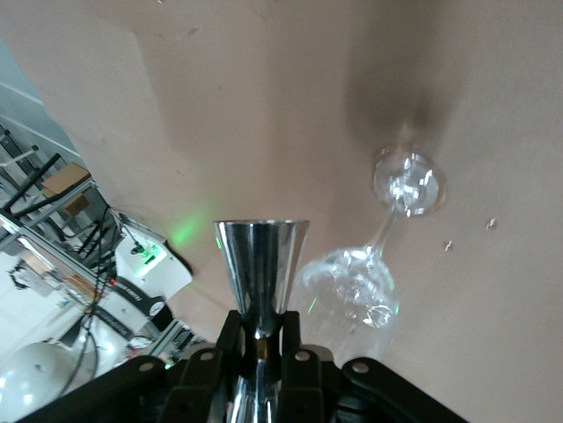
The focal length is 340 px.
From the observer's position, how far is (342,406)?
10.8 centimetres

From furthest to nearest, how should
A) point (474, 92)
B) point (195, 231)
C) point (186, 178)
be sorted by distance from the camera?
point (195, 231) > point (186, 178) > point (474, 92)

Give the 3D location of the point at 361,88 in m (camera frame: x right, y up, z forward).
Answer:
(0.061, 0.100, 0.269)

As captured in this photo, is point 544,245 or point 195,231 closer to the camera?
point 544,245

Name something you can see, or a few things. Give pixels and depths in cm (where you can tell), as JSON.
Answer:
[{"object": "jigger", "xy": [261, 264], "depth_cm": 12.8}, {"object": "glass", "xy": [353, 287]}]

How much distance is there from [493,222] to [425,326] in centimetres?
22.0

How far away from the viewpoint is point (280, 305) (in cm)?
13.6

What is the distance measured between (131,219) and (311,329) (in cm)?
71.7

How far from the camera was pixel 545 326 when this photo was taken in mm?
336

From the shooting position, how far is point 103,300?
0.747 metres

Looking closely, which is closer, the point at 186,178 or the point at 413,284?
the point at 413,284

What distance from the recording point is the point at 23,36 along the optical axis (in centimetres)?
49.5

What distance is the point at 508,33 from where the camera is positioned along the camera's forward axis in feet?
0.645

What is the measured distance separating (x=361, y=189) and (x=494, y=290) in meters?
0.168

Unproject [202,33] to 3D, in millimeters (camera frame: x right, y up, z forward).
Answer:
(-76, 169, 316)

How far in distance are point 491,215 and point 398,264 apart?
0.131m

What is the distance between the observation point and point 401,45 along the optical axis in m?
0.231

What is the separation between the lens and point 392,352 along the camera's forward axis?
56.3 cm
